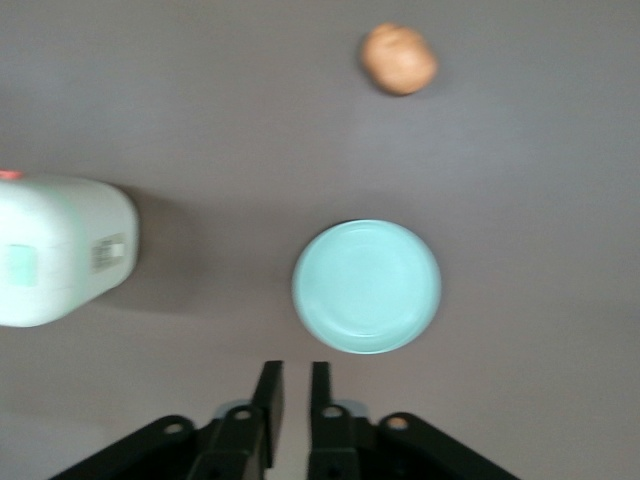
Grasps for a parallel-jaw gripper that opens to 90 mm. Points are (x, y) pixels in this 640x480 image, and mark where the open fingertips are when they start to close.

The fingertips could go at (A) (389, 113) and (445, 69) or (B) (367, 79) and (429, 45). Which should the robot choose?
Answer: B

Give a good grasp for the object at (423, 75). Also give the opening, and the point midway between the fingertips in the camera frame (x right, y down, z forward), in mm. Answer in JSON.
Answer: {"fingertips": [[369, 83], [426, 38]], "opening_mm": 88, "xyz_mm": [93, -228, 488]}

